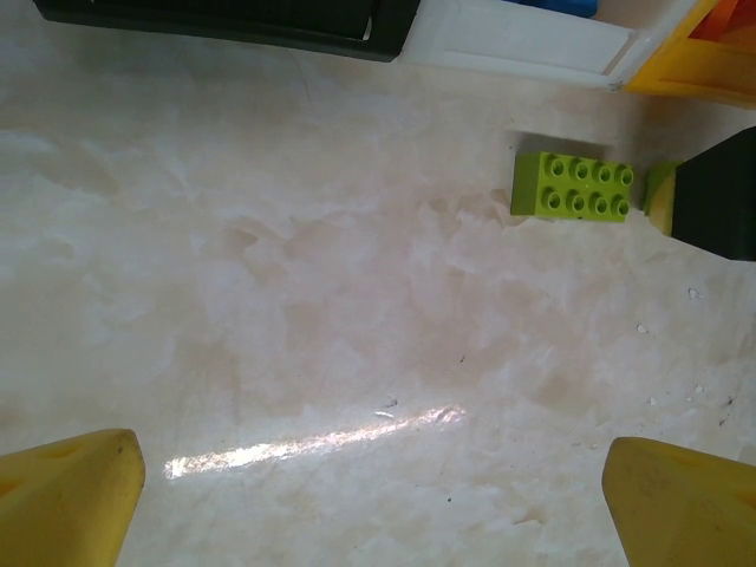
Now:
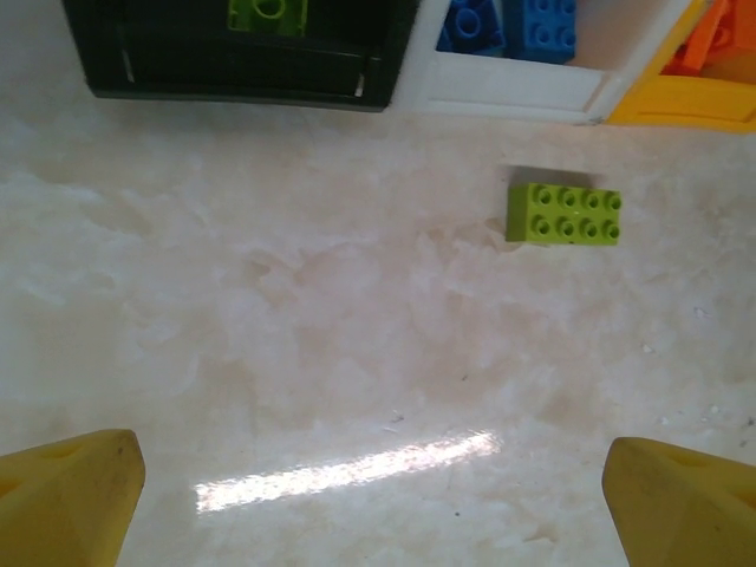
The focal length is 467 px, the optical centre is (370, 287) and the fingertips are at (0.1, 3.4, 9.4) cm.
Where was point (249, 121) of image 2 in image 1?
[234, 63]
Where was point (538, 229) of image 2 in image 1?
[548, 203]
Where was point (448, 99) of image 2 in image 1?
[465, 51]
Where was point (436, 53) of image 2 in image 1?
out of view
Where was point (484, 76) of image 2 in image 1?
[506, 25]
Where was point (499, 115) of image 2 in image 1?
[517, 73]
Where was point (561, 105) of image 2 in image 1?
[582, 66]
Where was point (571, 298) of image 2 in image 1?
[572, 276]
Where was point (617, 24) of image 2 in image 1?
out of view
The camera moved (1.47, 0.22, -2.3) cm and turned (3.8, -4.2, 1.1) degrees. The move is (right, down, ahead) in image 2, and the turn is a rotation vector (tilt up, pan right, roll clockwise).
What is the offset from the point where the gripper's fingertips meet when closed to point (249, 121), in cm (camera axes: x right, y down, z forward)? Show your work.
In image 1: (234, 63)
Lens distortion: small
Corrected for the turn = (234, 63) rotated by (-3.8, 4.2, -1.1) degrees = (270, 106)
Disparity in x = 270 − 249 = 21 px
Pixels from centre = 270 − 370 = -100 px
Depth = (focal length × move right − pixels from centre × move ahead) / disparity = (467 × 1.47 − (-100) × (-2.3)) / 21 = (686.49 − 230) / 21 = 456.49 / 21 = 21.7 cm
Right of the camera = (x − centre x) × depth / focal length = (249 − 370) × 21.7 / 467 = -5.6 cm
Down from the camera = (y − centre y) × depth / focal length = (121 − 287) × 21.7 / 467 = -7.7 cm
From the fingertips = (right, down, depth) − fingertips = (-5.6, -7.7, 21.7) − (0.1, 3.4, 9.4) = (-5.7, -11.1, 12.3) cm
Would closing now pinch that exact spot? no
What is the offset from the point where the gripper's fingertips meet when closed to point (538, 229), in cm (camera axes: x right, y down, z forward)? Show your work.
In image 1: (548, 203)
Lens distortion: small
Corrected for the turn = (548, 203) rotated by (-3.8, 4.2, -1.1) degrees = (585, 229)
Disparity in x = 585 − 538 = 47 px
Pixels from centre = 585 − 370 = 215 px
Depth = (focal length × move right − pixels from centre × move ahead) / disparity = (467 × 1.47 − 215 × (-2.3)) / 47 = (686.49 − (-494.5)) / 47 = 1180.99 / 47 = 25.1 cm
Right of the camera = (x − centre x) × depth / focal length = (538 − 370) × 25.1 / 467 = 9.0 cm
Down from the camera = (y − centre y) × depth / focal length = (229 − 287) × 25.1 / 467 = -3.1 cm
From the fingertips = (right, down, depth) − fingertips = (9.0, -3.1, 25.1) − (0.1, 3.4, 9.4) = (8.9, -6.5, 15.7) cm
Would closing now pinch that exact spot? no
